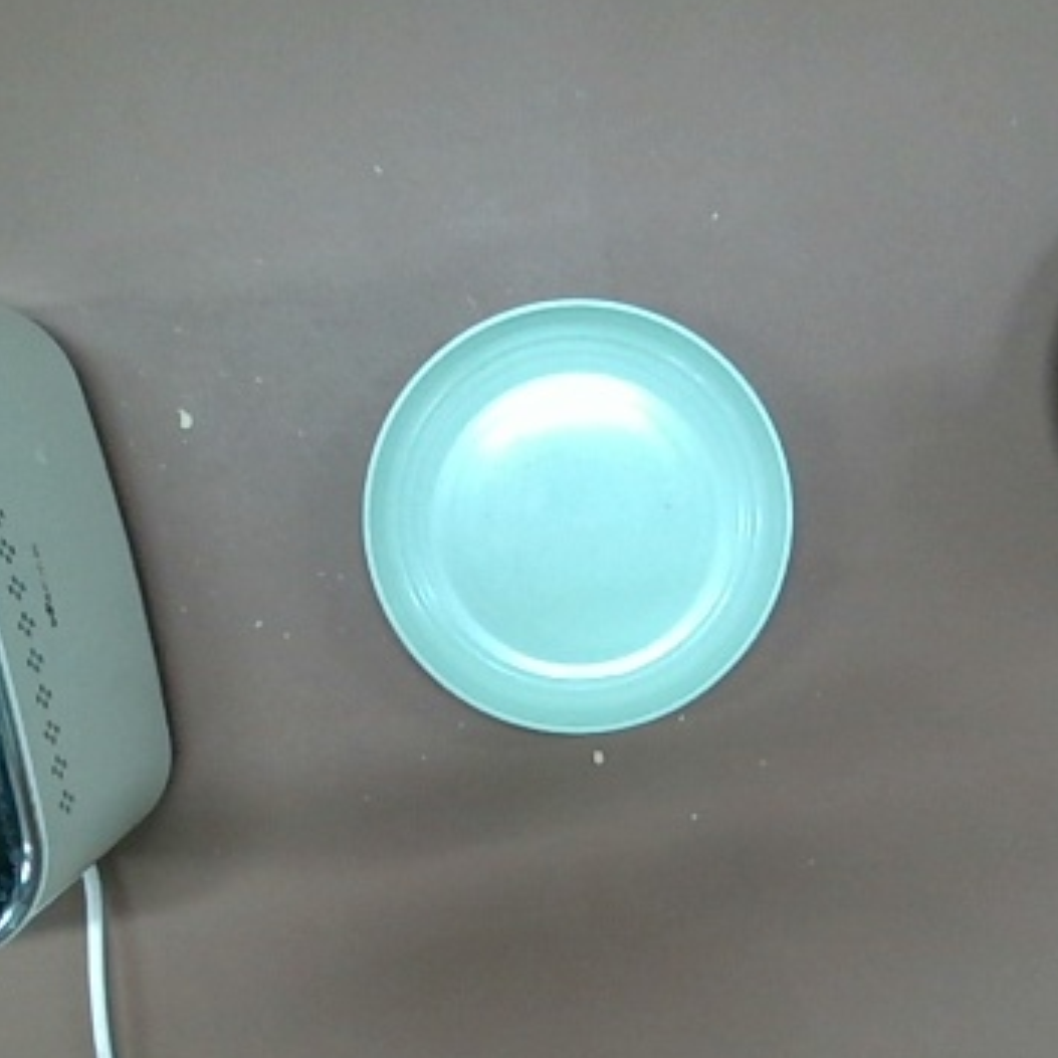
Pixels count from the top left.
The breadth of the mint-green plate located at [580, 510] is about 20.1 centimeters.
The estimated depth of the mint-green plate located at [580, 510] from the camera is 56.0 centimeters.
